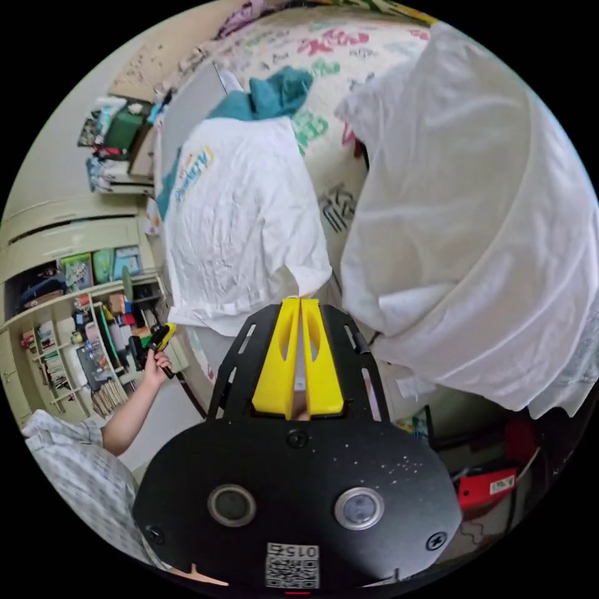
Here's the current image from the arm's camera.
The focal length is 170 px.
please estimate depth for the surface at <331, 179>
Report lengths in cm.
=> Depth: 32.4cm.
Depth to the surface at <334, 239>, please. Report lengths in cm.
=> The depth is 35.9cm.
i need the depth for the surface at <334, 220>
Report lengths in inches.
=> It's roughly 13.7in from the lens.
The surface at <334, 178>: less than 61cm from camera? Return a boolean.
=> True
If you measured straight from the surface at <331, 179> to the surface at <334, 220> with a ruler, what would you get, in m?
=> Around 0.097m, point to point.
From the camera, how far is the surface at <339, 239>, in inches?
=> 13.9in.
